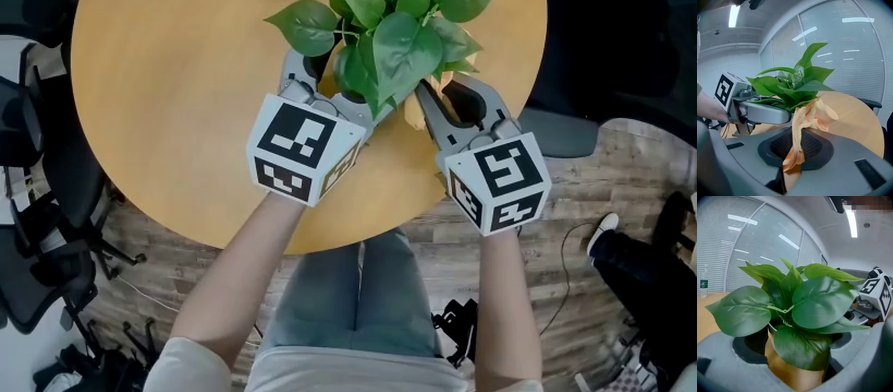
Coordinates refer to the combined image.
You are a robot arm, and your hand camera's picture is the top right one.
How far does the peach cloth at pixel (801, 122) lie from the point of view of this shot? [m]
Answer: 0.099 m.
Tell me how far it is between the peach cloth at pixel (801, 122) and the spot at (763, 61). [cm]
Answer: 260.9 cm.
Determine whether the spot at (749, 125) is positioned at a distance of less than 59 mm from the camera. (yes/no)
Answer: No.
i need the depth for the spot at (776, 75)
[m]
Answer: 1.566 m.
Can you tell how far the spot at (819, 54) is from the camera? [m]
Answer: 0.702 m.
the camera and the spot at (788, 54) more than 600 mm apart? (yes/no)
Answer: Yes.
